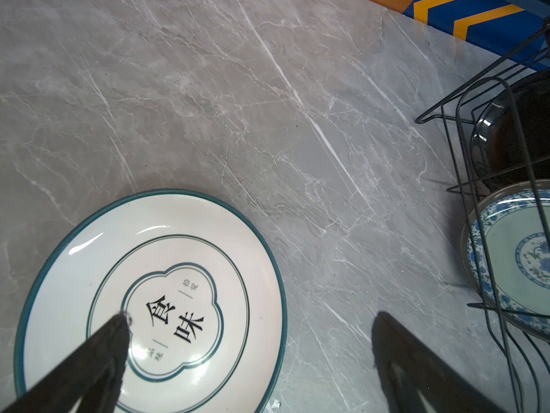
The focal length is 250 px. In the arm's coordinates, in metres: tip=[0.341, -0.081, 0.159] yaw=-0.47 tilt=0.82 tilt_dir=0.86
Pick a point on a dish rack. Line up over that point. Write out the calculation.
Dish rack: at (548, 373)
Going straight down, the gripper lands at: (213, 300)
Offset right in the image ~ 0.394 m
Offset up in the image ~ -0.085 m
Image right, in the arm's axes = (cos(yaw), sin(yaw)) = (cos(-0.47), sin(-0.47)) = (0.892, -0.453)
Image up, in the arm's axes = (-sin(yaw), cos(yaw)) = (0.453, 0.892)
Move = offset right * image right + offset up * image up = 0.394 * (0.892, -0.453) + (-0.085) * (0.453, 0.892) = (0.313, -0.254) m
Goal = tip + move = (0.341, -0.081) + (0.313, -0.254) = (0.654, -0.335) m
Distance to move = sqrt(0.313**2 + (-0.254)**2) = 0.403 m
Already lined up (within 0.02 m)? 0.403 >= 0.02, so no
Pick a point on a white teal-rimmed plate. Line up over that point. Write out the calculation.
White teal-rimmed plate: at (167, 257)
Going straight down, the gripper lands at: (213, 300)
Offset right in the image ~ -0.038 m
Offset up in the image ~ 0.030 m
Image right, in the arm's axes = (cos(yaw), sin(yaw)) = (cos(-0.47), sin(-0.47)) = (0.892, -0.453)
Image up, in the arm's axes = (-sin(yaw), cos(yaw)) = (0.453, 0.892)
Move = offset right * image right + offset up * image up = -0.038 * (0.892, -0.453) + 0.030 * (0.453, 0.892) = (-0.020, 0.044) m
Goal = tip + move = (0.341, -0.081) + (-0.020, 0.044) = (0.321, -0.037) m
Distance to move = sqrt((-0.020)**2 + 0.044**2) = 0.048 m
Already lined up (within 0.02 m)? 0.048 >= 0.02, so no
